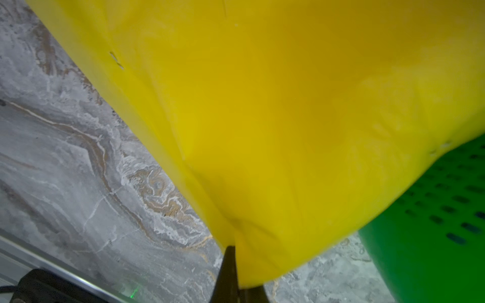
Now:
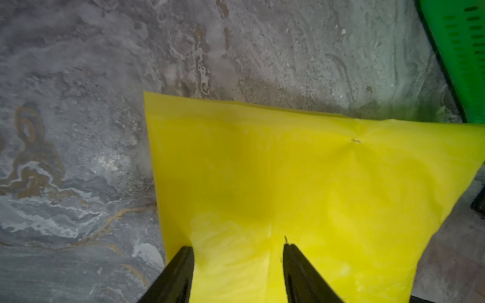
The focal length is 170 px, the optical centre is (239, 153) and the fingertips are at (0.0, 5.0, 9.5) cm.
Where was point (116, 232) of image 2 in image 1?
[207, 247]
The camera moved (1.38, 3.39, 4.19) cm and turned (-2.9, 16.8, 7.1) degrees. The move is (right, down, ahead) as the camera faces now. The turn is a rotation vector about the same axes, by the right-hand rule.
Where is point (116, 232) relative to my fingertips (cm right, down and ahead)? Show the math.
Same point in image 1: (207, 247)
Lens distortion: small
Without the rotation = (207, 247) rotated by (2.9, -16.8, -7.1) degrees = (165, 251)
Disparity in x = 165 - 116 = 49 px
Pixels from centre = 165 - 239 = -74 px
Depth = (focal length * move right - pixels from centre * move ahead) / disparity = (170 * 1.38 - (-74) * 4.19) / 49 = (234.6 - (-310.06)) / 49 = 544.66 / 49 = 11.1 cm
Right of the camera ~ -8.0 cm
Down from the camera ~ 4.9 cm
Offset = (right, down, depth) - fingertips = (-8.0, 4.9, 11.1) - (0.0, 5.0, 9.5) = (-8.0, -0.1, 1.6) cm
Is that point where the fingertips would close? no
